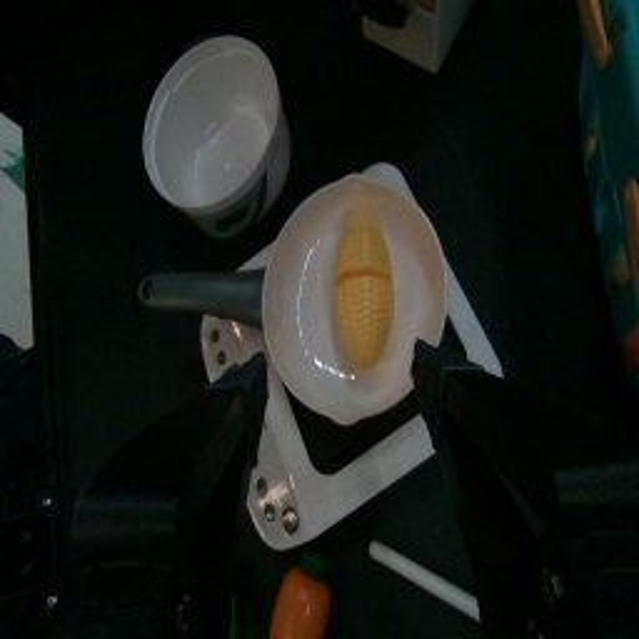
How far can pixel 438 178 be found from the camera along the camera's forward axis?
1.014 ft

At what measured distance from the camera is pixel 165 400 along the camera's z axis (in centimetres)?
32.4

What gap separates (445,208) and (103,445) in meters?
0.316

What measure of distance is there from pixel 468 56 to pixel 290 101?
0.155m

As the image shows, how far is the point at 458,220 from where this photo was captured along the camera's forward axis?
0.298m

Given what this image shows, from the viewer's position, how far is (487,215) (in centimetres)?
29.4

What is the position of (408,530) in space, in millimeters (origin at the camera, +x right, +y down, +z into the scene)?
(57, 106, 259)

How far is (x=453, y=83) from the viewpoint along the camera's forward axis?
324 millimetres

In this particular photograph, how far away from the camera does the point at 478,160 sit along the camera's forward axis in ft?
1.000

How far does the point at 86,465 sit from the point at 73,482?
1.5cm

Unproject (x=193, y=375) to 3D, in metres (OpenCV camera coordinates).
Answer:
(-0.105, 0.036, 0.322)

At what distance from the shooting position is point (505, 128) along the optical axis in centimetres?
30.5

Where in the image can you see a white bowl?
(213, 126)

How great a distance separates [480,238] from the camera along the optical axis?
11.47 inches
